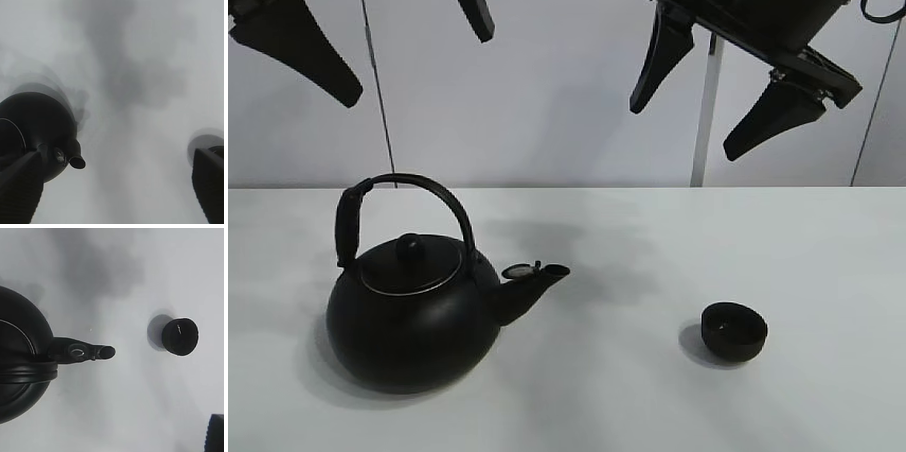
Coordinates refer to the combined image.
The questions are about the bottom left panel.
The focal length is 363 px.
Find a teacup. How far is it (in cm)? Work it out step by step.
Location: (179, 336)
Edges: (161, 337), (198, 337)
Apparent size = 198 − 161 = 37 px
Real size ≈ 3.5 cm
Depth = focal length × real size / apparent size = 363 × 3.5 / 37 = 34.3 cm
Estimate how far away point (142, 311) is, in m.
0.335
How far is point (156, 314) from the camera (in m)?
0.343
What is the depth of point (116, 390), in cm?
34.7
